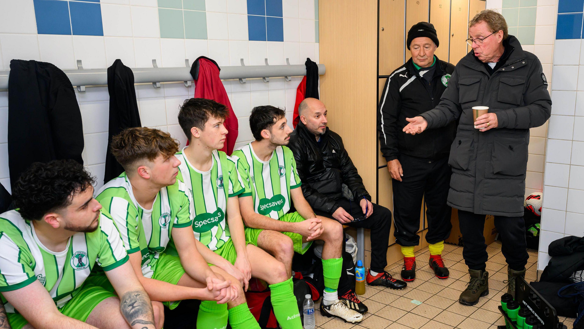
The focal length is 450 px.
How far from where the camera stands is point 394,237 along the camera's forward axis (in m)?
3.45

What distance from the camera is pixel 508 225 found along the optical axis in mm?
2689

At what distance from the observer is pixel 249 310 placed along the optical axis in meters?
2.18

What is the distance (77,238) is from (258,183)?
1.15 m

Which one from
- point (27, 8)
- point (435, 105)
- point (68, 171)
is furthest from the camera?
point (435, 105)

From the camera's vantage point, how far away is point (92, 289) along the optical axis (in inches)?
73.7

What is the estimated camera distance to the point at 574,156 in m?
2.81

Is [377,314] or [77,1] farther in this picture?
[377,314]

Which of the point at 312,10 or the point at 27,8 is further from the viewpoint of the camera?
the point at 312,10

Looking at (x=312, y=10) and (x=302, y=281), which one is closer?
(x=302, y=281)

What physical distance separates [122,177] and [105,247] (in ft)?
1.19

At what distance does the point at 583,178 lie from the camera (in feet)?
9.19

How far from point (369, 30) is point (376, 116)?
60 centimetres

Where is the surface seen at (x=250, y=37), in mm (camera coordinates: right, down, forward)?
(-281, -857, 3062)

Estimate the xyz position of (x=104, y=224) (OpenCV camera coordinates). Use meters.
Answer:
(-0.75, 0.24, 1.82)

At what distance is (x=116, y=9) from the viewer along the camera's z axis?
242 cm

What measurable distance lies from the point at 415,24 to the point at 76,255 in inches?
105

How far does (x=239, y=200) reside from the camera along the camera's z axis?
8.49 ft

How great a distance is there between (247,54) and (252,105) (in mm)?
345

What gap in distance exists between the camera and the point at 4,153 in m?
2.12

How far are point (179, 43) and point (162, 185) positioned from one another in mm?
1076

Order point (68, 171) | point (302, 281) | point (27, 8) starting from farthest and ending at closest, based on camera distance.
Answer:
1. point (302, 281)
2. point (27, 8)
3. point (68, 171)

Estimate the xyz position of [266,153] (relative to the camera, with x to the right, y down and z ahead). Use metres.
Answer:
(-0.15, -0.07, 2.70)
